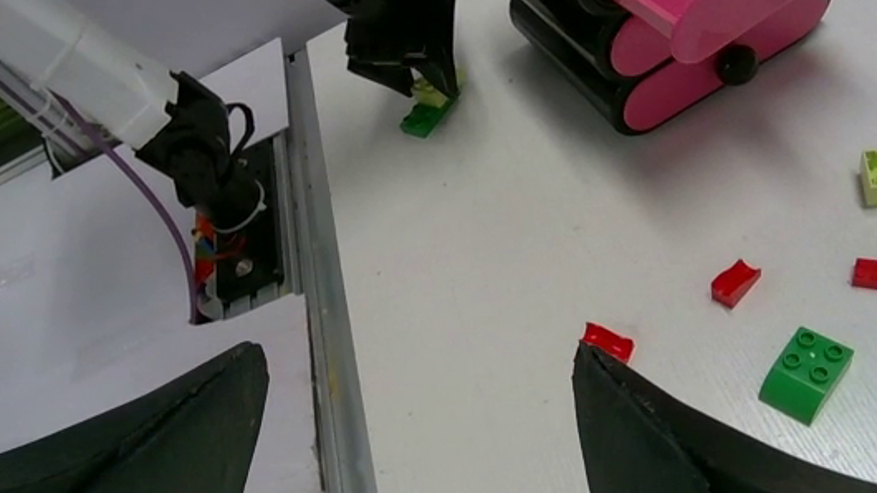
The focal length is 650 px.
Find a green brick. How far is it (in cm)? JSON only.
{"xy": [813, 363], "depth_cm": 37.3}
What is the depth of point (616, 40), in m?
0.447
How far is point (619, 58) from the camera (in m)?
0.459
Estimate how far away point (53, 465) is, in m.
0.078
